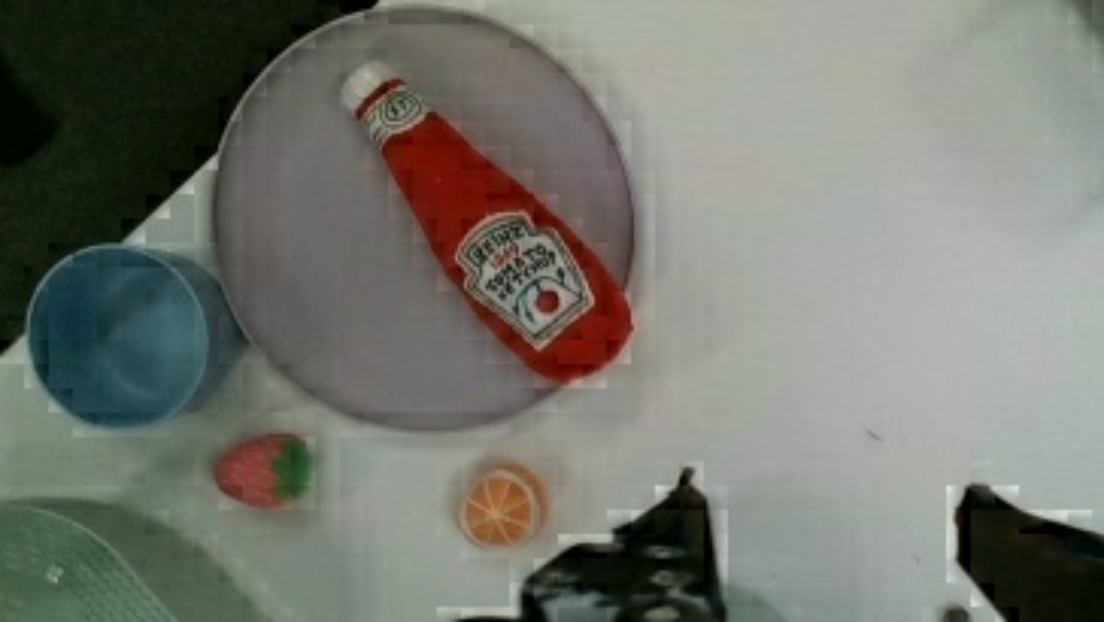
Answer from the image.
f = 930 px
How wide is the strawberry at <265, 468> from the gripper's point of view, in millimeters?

roughly 53 mm

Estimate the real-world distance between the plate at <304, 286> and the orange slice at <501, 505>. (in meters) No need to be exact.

roughly 0.18 m

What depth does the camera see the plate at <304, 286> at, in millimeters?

roughly 558 mm

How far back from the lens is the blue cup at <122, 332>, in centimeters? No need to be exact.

roughly 55 cm

